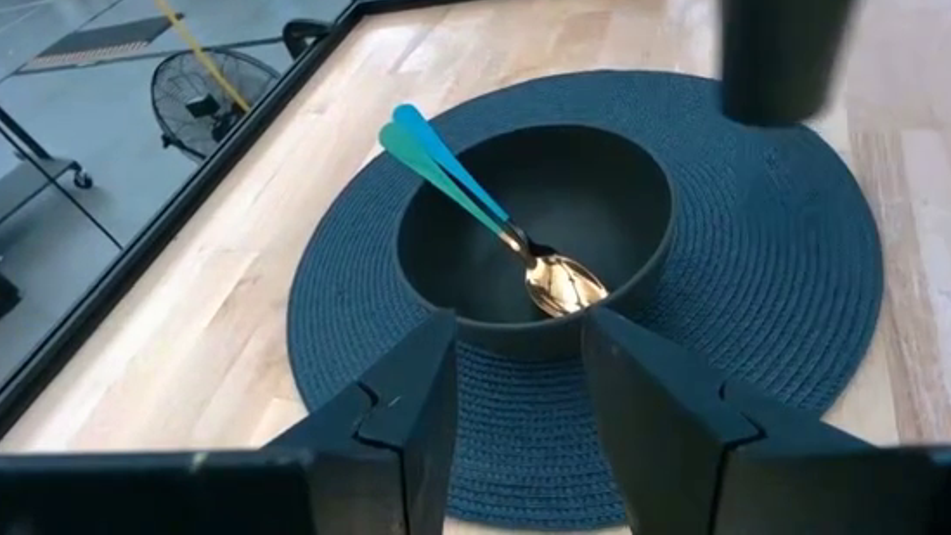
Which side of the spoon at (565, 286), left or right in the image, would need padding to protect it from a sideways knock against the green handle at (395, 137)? left
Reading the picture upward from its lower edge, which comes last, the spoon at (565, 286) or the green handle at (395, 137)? the green handle
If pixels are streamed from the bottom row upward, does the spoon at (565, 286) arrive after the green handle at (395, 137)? no
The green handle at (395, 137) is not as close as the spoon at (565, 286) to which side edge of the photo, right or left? right
